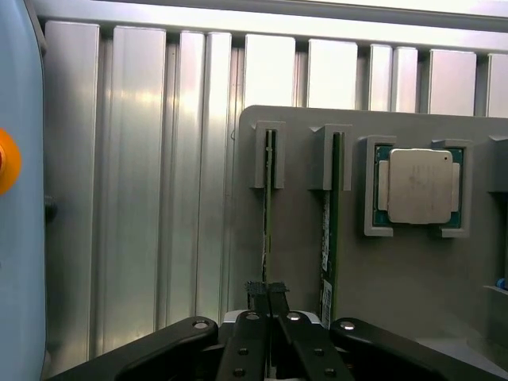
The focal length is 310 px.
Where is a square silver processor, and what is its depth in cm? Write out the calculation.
Position in the image: (418, 186)
Edge pixels: (419, 224), (421, 149)
Size in the image = √((421 − 419)² + (224 − 149)²) = 75 px
True size ≈ 4.4 cm
Depth = focal length × true size ÷ size in the image = 310 × 4.4 ÷ 75 = 18.2 cm
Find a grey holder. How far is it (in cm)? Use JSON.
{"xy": [298, 238], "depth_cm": 18.9}
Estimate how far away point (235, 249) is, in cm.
19.3
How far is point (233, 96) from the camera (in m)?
0.195
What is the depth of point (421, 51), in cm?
20.2
